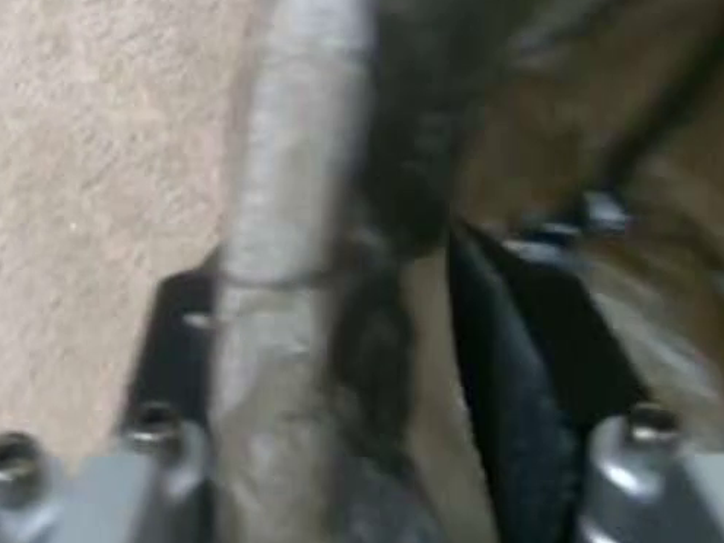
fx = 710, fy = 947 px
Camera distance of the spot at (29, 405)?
Around 28.5 cm.
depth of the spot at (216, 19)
Around 35.4 cm.
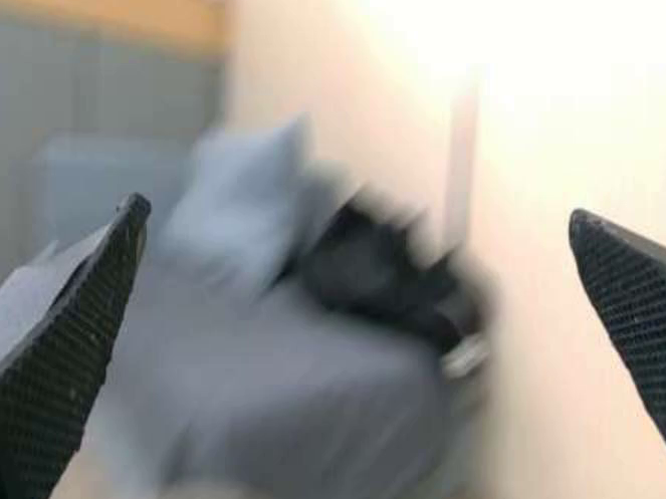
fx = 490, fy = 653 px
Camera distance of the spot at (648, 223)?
Around 91.9 cm.
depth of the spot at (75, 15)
Around 165.1 cm.
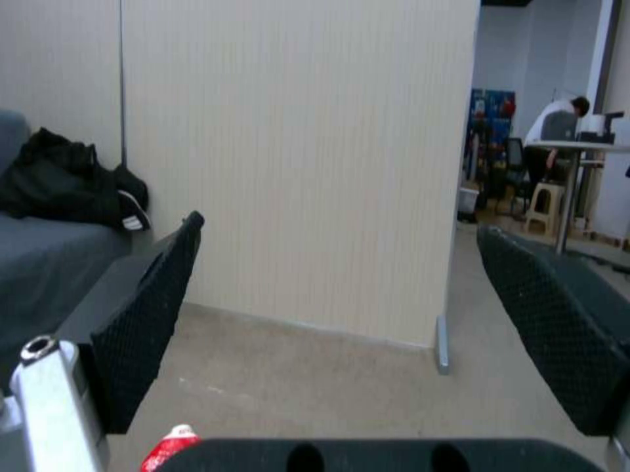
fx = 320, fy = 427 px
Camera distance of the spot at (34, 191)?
Around 105.8 cm.
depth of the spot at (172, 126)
Around 124.4 cm.
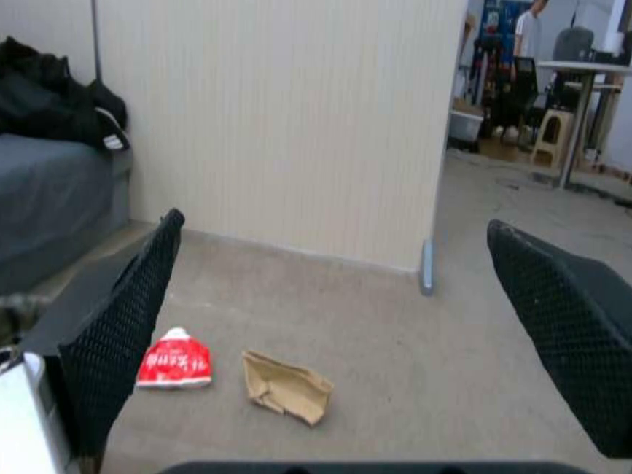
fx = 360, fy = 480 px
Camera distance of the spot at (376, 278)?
Around 130.4 cm.
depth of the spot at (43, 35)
Around 131.8 cm.
